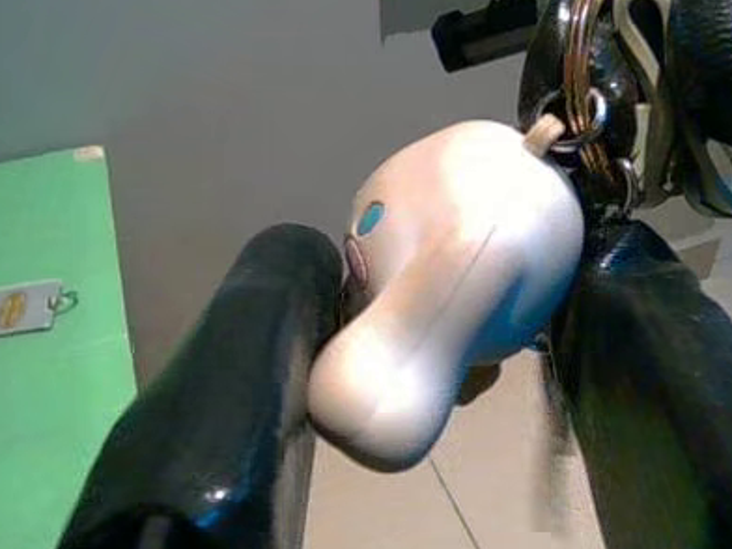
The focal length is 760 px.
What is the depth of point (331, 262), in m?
0.088
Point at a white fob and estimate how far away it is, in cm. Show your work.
Location: (450, 281)
Opposite edges: (310, 412), (542, 159)
Size in pixels = √((542 - 310)² + (412 - 159)²) = 343 px
Physical size ≈ 3.7 cm
Distance from the camera = focal length × physical size / size in pixels = 760 × 3.7 / 343 = 8.2 cm
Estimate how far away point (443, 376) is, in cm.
7.6
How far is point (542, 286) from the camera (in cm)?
8.0
